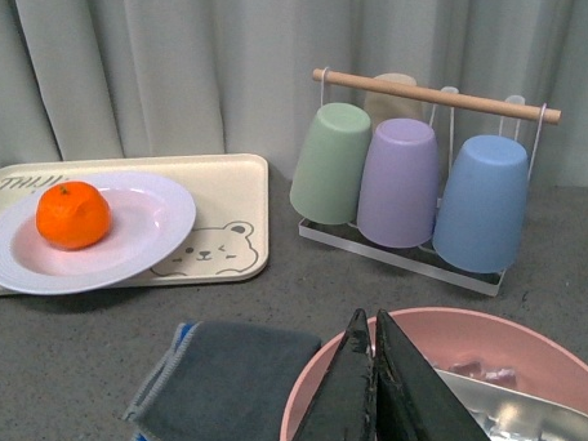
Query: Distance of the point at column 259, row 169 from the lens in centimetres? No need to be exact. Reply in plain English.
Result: The distance between the camera and the point at column 259, row 169 comes out to 73 centimetres.
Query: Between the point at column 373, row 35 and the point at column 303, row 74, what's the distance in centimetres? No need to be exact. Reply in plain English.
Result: The point at column 303, row 74 lies at a distance from the point at column 373, row 35 of about 10 centimetres.
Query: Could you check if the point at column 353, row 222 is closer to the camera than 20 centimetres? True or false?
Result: False
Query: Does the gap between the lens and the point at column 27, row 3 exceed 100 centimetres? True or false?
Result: False
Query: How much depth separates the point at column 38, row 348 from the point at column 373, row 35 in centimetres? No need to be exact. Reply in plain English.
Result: The additional distance from the camera to the point at column 373, row 35, beyond the point at column 38, row 348, is 16 centimetres.
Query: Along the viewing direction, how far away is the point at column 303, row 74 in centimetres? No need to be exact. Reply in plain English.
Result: The point at column 303, row 74 lies at roughly 63 centimetres from the camera.
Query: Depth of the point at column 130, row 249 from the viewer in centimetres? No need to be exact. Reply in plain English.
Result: From the viewpoint of this photo, the point at column 130, row 249 is 59 centimetres away.
